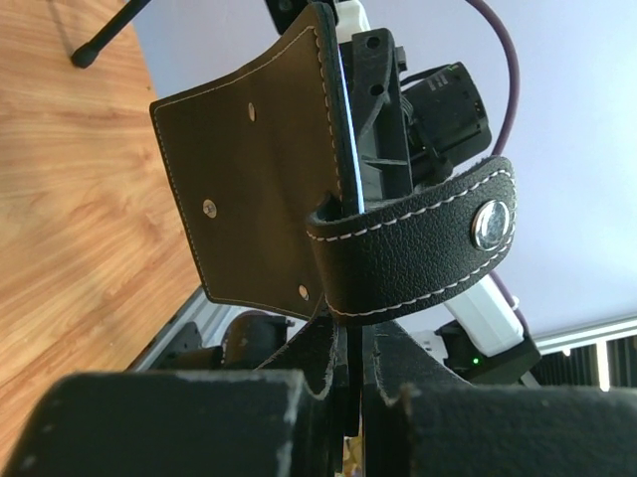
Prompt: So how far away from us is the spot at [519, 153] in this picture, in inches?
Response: 28.5 in.

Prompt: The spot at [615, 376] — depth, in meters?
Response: 3.455 m.

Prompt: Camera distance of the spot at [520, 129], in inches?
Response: 28.0 in.

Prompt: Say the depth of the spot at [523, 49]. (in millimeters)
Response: 677 mm.

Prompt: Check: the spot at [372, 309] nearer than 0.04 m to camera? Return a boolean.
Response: False

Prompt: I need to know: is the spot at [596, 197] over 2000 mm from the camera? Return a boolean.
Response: False

